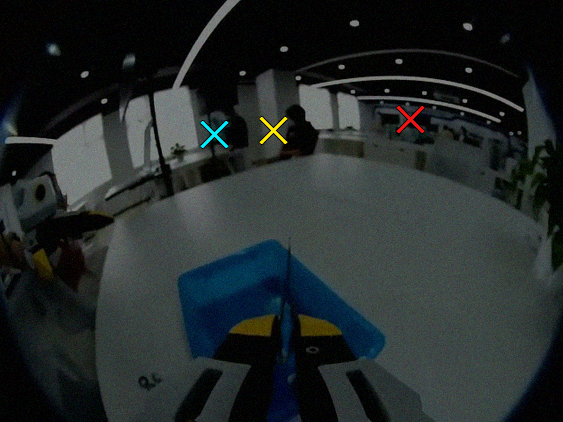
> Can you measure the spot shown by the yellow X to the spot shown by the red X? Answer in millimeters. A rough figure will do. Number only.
3852
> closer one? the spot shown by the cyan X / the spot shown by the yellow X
spot shown by the cyan X
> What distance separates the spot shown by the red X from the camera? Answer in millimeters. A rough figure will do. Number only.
3687
